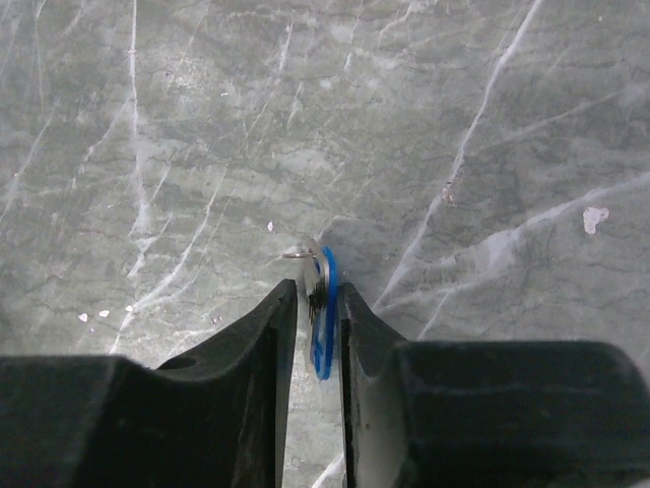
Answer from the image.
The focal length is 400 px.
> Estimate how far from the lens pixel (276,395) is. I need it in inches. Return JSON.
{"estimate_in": 4.0}
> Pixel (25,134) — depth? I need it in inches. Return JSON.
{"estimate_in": 6.8}
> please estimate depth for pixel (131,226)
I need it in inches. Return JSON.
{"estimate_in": 6.6}
